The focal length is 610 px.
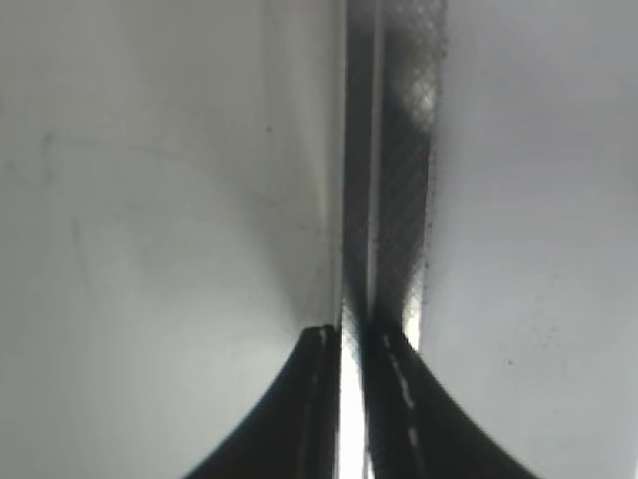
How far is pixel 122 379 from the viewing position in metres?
0.132

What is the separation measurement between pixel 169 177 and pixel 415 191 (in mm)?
46

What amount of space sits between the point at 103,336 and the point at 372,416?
5.8cm

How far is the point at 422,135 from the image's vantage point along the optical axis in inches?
4.32

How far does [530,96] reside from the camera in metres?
0.108

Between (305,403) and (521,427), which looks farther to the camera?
(521,427)

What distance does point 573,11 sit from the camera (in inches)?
4.02

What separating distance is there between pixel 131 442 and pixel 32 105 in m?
0.076

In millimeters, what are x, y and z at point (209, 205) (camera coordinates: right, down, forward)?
(-21, -7, 116)

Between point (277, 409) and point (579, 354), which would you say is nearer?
point (277, 409)

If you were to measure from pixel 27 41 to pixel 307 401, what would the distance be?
2.97 inches

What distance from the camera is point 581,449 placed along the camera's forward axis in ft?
0.466

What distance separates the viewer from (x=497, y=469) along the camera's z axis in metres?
0.072

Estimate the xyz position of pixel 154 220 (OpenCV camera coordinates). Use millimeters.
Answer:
(-31, -4, 117)

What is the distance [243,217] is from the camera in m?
0.117

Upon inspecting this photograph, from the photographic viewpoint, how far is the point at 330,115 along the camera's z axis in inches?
4.28

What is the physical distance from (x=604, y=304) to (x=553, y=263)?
1.6 cm

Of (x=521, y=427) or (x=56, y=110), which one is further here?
(x=521, y=427)

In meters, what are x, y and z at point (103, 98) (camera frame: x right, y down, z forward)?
(-0.038, -0.025, 0.107)

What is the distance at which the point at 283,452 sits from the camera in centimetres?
7.7
